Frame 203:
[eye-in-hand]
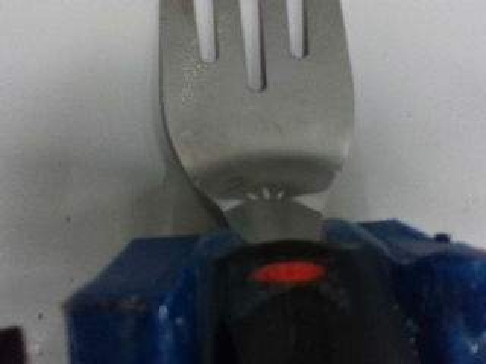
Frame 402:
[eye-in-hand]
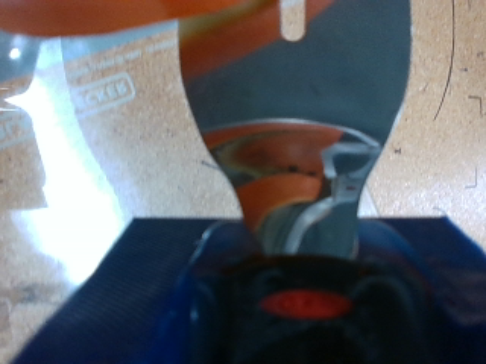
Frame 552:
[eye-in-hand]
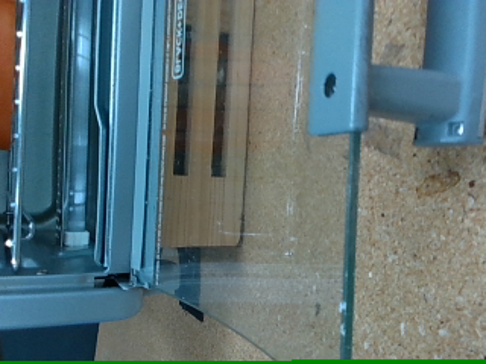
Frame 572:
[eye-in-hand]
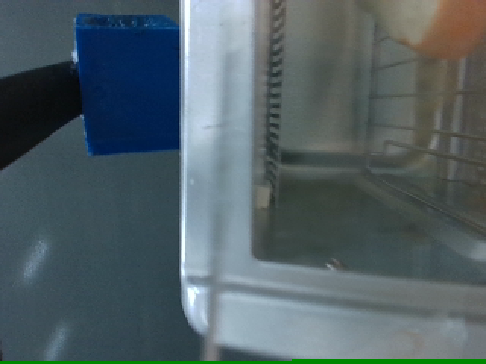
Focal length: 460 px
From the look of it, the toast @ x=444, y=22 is one hundred seventy-six millimetres from the camera.
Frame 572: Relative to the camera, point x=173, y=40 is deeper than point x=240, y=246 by thirty-six millimetres.
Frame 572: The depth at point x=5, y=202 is five hundred forty-seven millimetres.
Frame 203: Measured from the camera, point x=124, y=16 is one hundred eighteen millimetres away.
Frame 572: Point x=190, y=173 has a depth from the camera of one hundred forty-two millimetres.
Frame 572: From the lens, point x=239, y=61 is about one hundred thirty-four millimetres away.
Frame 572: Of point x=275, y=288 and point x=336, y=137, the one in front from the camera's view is point x=275, y=288.
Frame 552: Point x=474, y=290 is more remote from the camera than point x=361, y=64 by thirty-four millimetres.
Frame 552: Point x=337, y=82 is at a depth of one hundred twenty-six millimetres.
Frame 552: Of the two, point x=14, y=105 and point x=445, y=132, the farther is point x=14, y=105.
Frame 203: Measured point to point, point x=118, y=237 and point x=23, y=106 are forty millimetres apart.
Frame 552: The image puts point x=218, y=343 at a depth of three hundred thirty-three millimetres.
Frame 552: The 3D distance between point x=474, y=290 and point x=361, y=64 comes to eighty-seven millimetres.
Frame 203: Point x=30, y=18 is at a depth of one hundred seventeen millimetres.
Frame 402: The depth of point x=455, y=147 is four hundred eleven millimetres.
